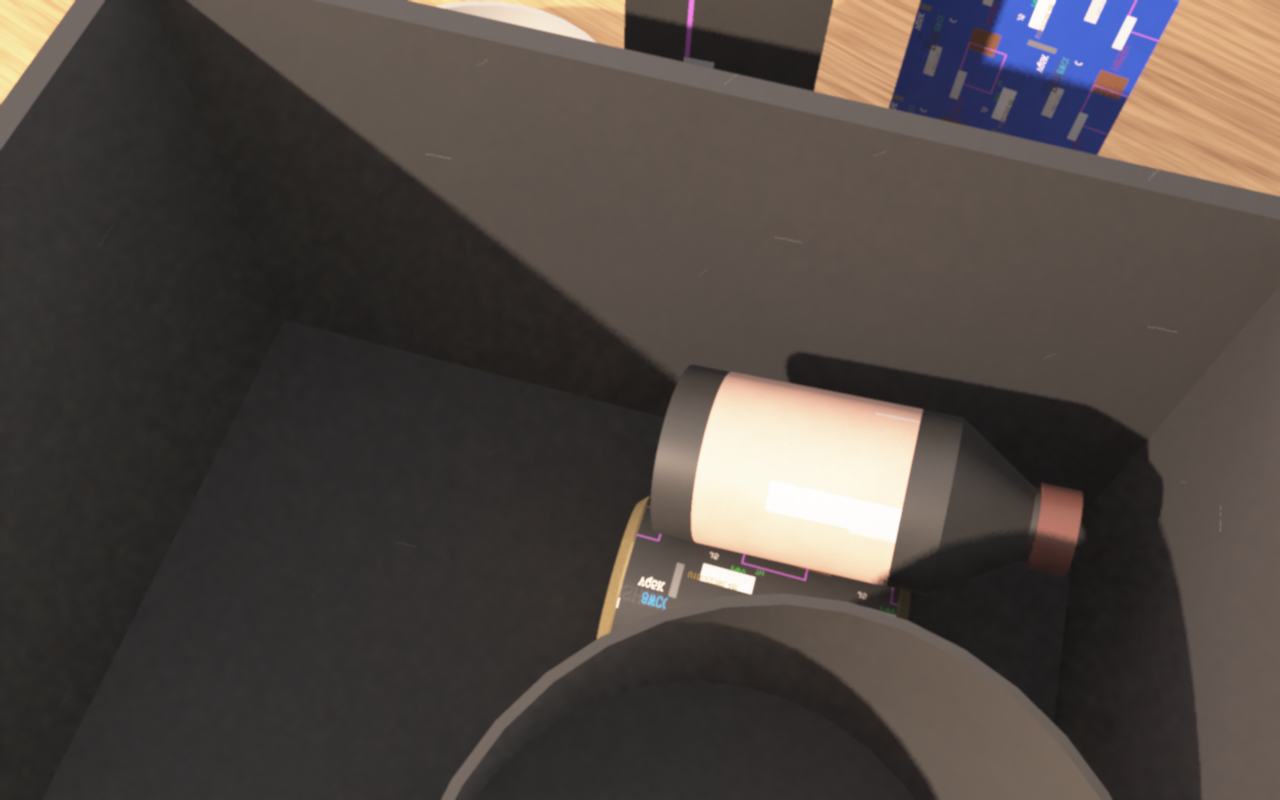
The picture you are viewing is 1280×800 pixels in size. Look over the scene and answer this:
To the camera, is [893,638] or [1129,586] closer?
[893,638]

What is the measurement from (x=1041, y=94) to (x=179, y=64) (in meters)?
0.351

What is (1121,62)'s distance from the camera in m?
0.496

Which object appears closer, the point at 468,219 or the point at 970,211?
the point at 970,211

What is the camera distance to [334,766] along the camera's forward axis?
0.487 metres

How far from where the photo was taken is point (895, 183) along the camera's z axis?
0.391 metres

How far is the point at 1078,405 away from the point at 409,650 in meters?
0.288

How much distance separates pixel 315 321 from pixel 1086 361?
0.347 metres

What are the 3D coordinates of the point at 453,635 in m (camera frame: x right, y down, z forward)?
(-0.079, 0.099, 0.514)

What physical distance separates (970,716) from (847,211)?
16.7 cm

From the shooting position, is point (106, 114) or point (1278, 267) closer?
point (1278, 267)

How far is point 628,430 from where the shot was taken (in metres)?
0.564

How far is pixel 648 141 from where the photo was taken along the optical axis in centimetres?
40.6

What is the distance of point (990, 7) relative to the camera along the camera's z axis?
1.647 ft

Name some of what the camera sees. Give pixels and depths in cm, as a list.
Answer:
- bottle (849, 486): 40.6 cm

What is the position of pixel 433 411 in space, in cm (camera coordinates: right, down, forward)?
(-9.6, 0.5, 56.6)

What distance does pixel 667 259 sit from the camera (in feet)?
1.510

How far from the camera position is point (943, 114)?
560 mm
